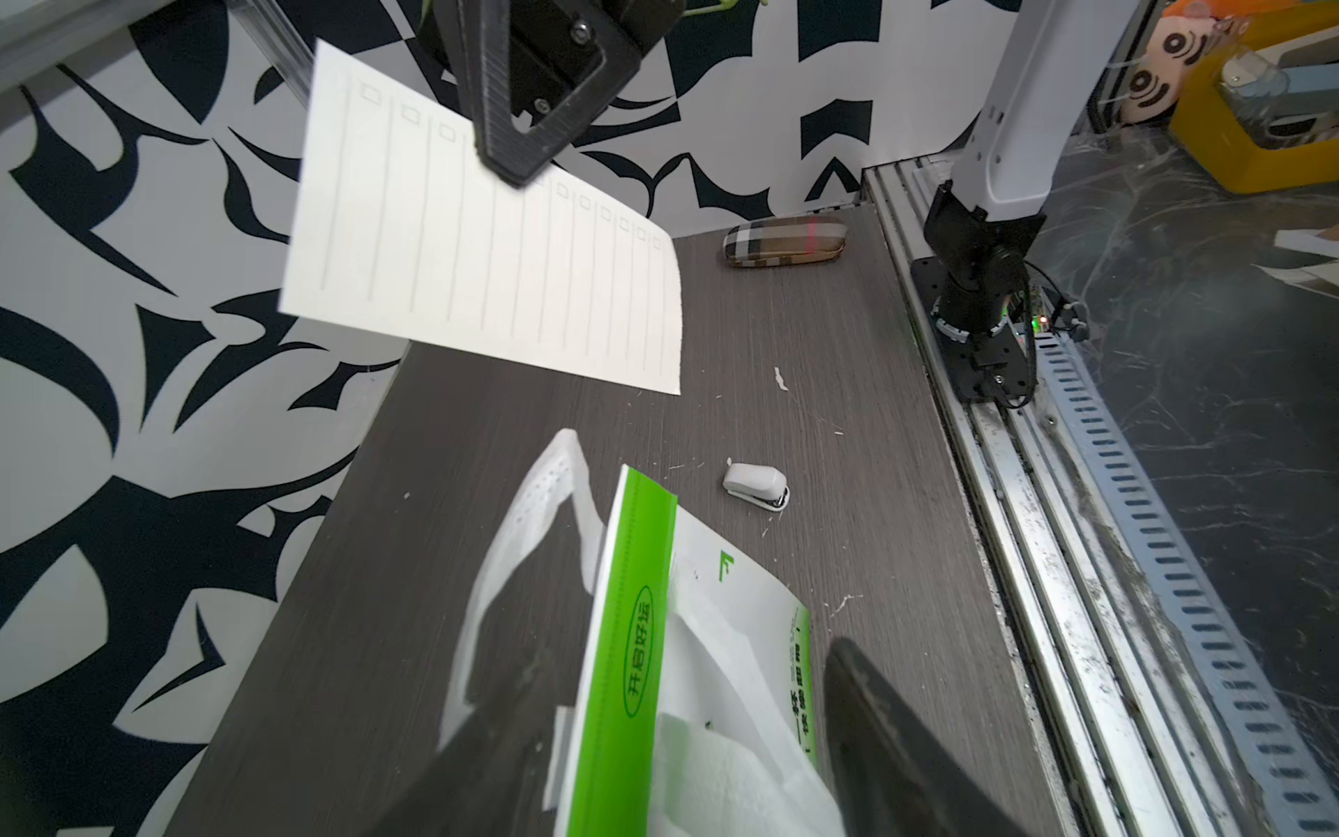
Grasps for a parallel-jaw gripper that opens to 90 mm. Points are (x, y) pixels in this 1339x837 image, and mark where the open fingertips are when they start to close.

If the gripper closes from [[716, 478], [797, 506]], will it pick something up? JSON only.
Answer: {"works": true}

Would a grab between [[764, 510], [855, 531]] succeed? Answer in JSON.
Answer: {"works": false, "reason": "finger_hits_object"}

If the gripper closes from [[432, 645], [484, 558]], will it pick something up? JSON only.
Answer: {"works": false, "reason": "slips"}

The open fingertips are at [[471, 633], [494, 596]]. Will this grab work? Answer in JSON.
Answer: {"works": false, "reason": "too_narrow"}

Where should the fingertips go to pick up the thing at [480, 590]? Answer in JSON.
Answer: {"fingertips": [[454, 638], [517, 587]]}

